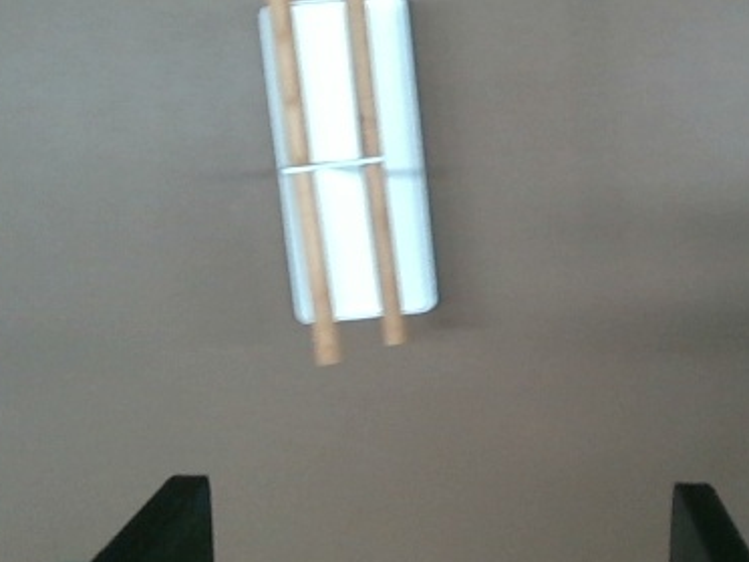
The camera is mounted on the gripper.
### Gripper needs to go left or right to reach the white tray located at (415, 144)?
left

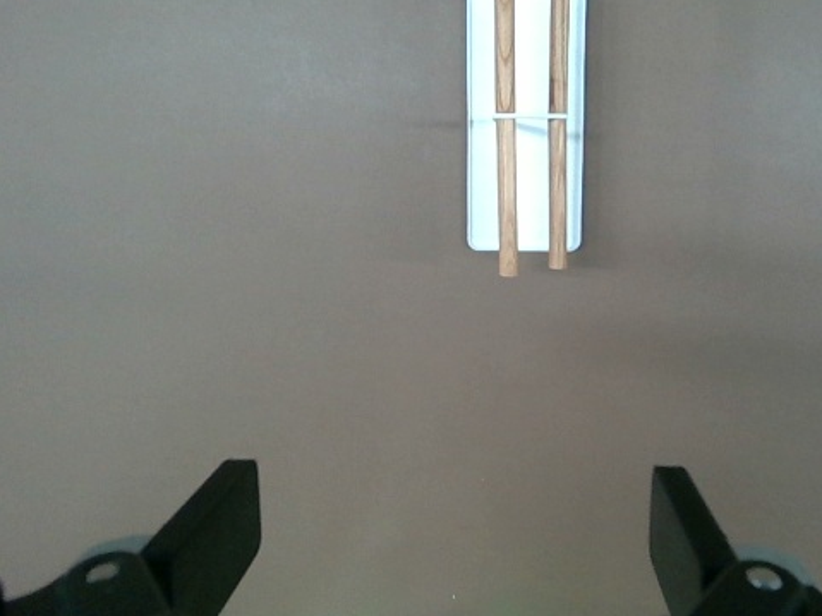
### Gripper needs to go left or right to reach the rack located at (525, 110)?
right

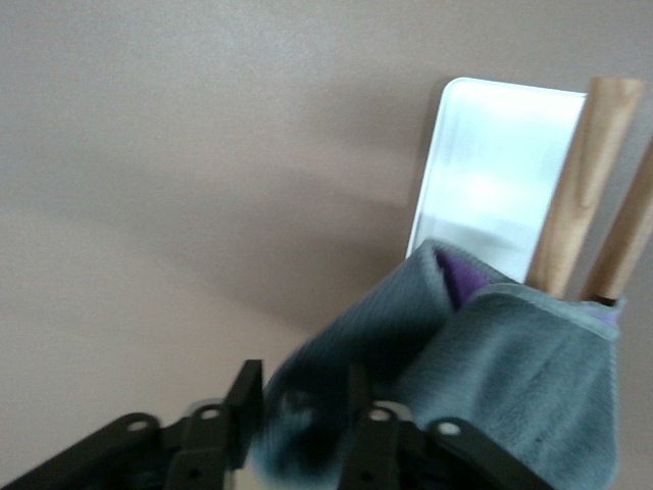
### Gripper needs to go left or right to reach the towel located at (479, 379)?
right

